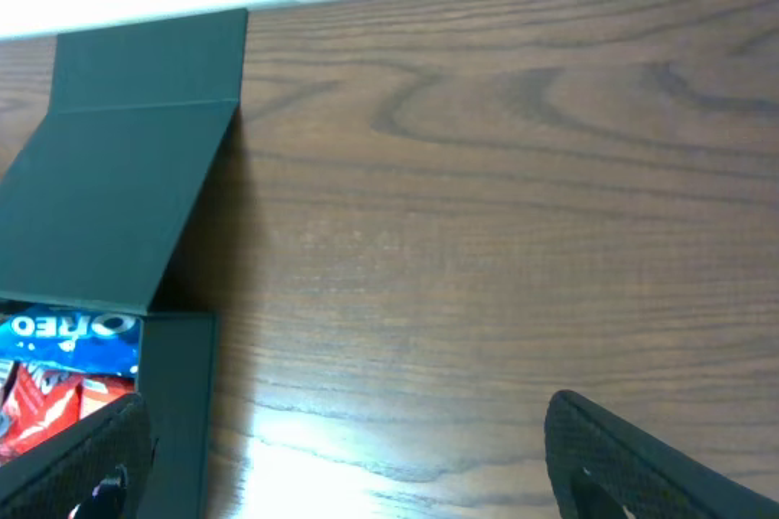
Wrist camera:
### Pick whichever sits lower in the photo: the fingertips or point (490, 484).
point (490, 484)

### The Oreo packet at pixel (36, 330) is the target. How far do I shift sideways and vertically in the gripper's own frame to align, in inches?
left: 8.3 and down: 4.2

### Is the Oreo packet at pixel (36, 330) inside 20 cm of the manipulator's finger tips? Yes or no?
no

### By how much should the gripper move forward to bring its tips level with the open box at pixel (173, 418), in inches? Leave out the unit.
6.5

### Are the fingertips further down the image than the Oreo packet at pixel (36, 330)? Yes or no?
yes

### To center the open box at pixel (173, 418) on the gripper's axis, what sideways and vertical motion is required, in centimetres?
left: 11.3 and down: 15.7

